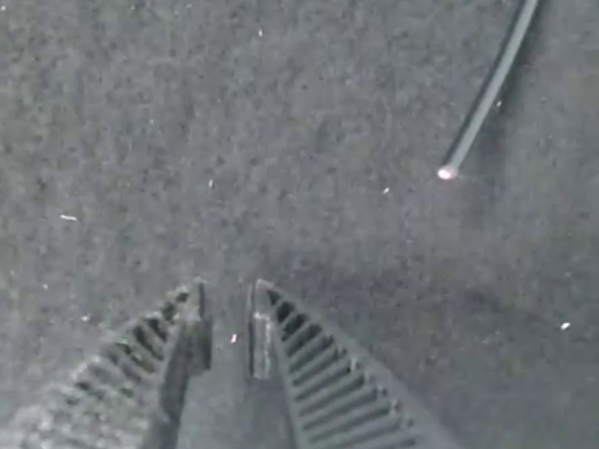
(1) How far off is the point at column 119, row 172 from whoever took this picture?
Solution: I'd say 139 millimetres.
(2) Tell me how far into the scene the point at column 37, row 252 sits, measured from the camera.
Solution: The camera is 138 millimetres from the point at column 37, row 252.
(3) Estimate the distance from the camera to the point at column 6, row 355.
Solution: About 133 millimetres from the camera.
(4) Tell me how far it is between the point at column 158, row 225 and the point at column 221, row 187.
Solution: 17 millimetres or so.
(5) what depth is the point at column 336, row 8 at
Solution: 139 millimetres from the camera.
